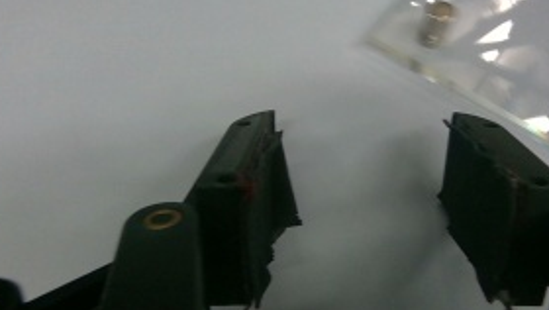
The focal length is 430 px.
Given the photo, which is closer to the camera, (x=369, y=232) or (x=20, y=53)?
(x=369, y=232)

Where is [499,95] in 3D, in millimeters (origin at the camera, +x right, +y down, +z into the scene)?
(82, -22, 146)

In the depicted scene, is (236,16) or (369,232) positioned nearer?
(369,232)

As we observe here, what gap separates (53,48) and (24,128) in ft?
0.109

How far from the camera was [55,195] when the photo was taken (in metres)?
0.148

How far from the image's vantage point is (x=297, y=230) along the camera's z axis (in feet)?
0.450

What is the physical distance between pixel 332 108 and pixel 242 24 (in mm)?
50

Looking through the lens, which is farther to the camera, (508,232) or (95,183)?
(95,183)

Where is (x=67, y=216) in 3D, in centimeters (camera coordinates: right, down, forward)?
(-6.5, 2.0, 14.6)

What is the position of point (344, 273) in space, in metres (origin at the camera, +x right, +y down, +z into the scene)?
(0.022, 0.037, 0.132)

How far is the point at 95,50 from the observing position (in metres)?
0.167

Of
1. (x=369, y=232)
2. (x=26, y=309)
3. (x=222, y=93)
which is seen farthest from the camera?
(x=222, y=93)

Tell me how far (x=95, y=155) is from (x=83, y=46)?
0.046m

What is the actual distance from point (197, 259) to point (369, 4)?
5.26 inches

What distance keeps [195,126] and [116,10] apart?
6.2 centimetres

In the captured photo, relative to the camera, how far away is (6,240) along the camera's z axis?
5.70 inches

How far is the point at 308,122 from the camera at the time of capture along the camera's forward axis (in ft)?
0.489

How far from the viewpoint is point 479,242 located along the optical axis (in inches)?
3.29

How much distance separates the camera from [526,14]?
156 mm

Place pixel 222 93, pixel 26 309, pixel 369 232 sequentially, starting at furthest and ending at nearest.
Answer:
pixel 222 93 → pixel 369 232 → pixel 26 309

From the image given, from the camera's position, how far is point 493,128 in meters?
0.090

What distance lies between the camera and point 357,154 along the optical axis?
144mm

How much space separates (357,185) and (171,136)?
6.6cm
